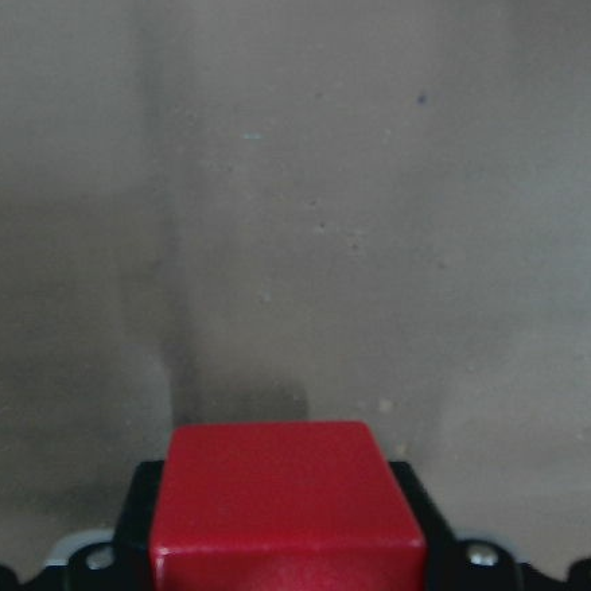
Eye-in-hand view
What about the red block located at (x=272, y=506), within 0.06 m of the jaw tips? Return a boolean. True
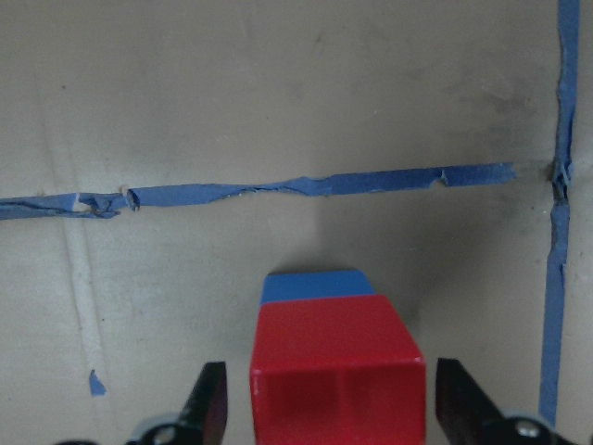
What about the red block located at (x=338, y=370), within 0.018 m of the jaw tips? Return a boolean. False
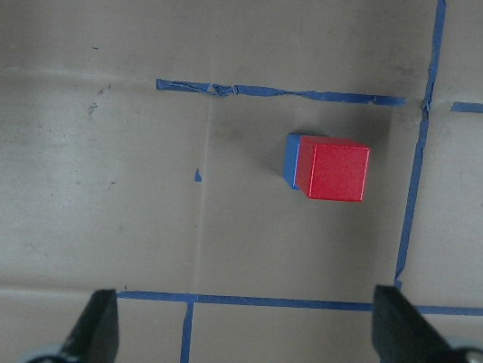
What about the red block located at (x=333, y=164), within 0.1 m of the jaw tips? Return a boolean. False
